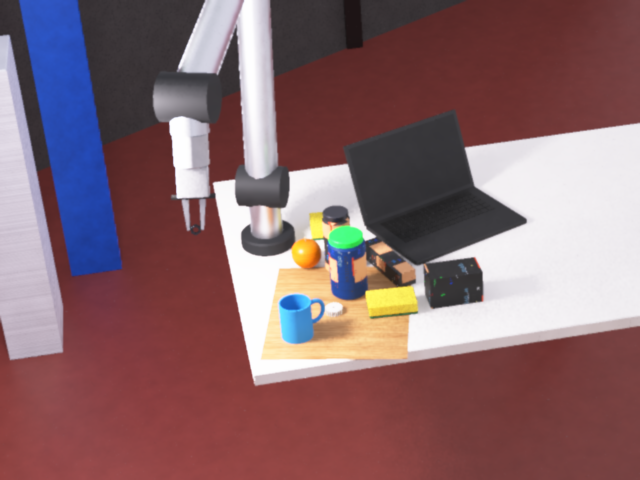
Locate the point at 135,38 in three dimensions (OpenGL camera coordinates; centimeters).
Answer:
(-74.8, 81.7, -562.8)

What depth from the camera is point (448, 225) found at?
3.323 metres

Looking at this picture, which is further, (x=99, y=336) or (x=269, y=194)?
(x=99, y=336)

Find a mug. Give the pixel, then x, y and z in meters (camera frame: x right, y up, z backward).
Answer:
(298, 317), at (-0.045, -0.163, -2.926)

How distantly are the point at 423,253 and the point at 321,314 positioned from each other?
0.354 metres

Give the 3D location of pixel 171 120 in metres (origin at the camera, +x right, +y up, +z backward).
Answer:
(-0.290, 0.233, -2.710)

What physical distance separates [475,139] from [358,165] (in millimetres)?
2248

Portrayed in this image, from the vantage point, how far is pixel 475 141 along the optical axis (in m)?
5.496

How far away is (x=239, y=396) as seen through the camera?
415.1 cm

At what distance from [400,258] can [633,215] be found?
23.67 inches

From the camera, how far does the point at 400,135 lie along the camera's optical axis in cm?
338.5

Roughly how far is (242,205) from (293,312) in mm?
428

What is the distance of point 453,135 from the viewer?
345.3cm

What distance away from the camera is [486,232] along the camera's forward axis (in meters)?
3.284

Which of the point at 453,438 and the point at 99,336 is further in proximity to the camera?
the point at 99,336

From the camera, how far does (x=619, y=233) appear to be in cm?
325.9

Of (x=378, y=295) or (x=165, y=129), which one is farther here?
(x=165, y=129)

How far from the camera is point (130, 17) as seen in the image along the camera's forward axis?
557.6 cm

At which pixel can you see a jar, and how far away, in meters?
(347, 263), 3.038 meters
